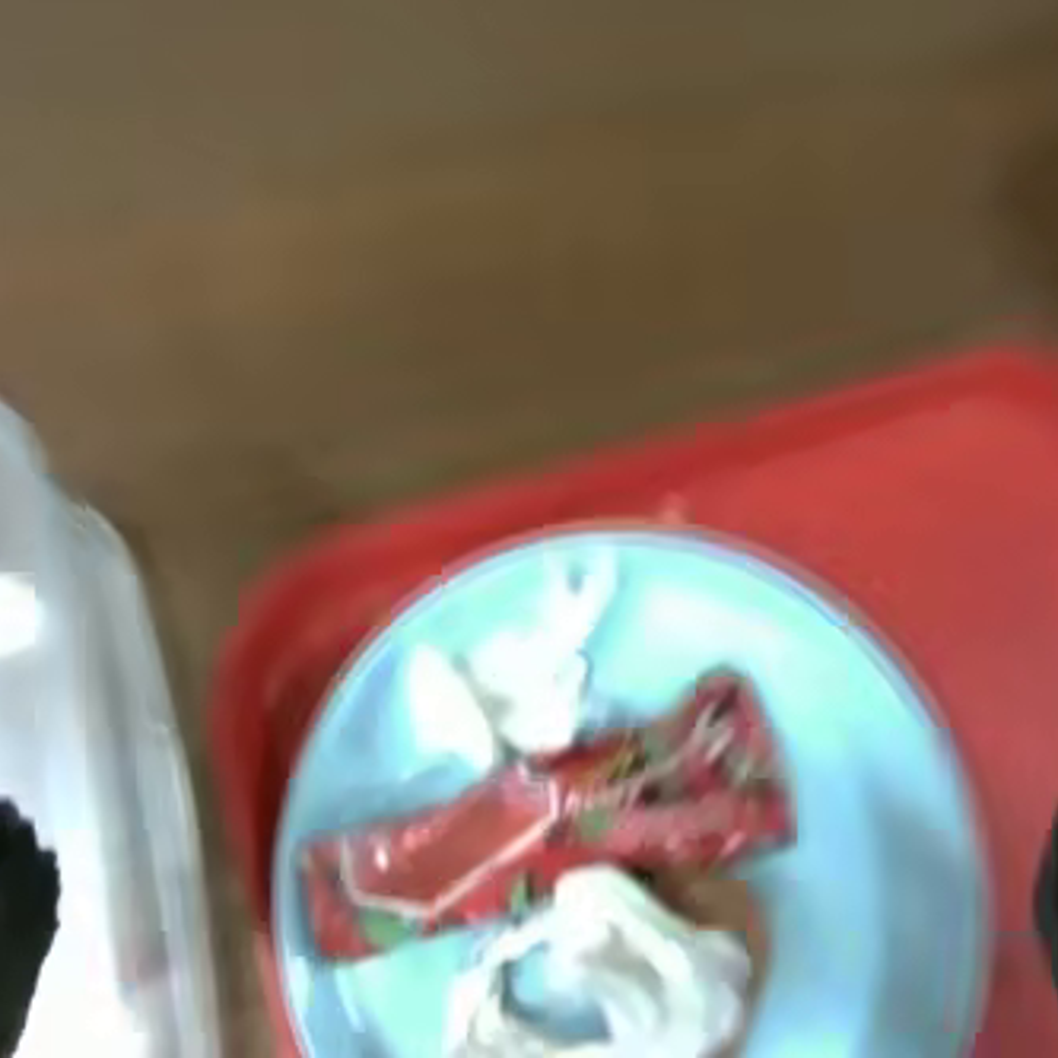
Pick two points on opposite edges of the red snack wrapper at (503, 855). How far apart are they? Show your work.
True size ≈ 13.6 cm
Edge pixels: (314, 931), (777, 746)
Size in the image = sqrt((777 - 314)^2 + (931 - 746)^2) = 499 px
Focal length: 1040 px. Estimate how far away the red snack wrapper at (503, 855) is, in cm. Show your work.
Distance from the camera = focal length * true size / size in the image = 1040 * 13.6 / 499 = 28.3 cm
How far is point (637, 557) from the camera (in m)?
0.301
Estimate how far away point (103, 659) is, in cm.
27.4
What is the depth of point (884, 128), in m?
0.381
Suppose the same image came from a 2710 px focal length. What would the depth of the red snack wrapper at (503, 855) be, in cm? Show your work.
Distance from the camera = focal length * true size / size in the image = 2710 * 13.6 / 499 = 73.9 cm
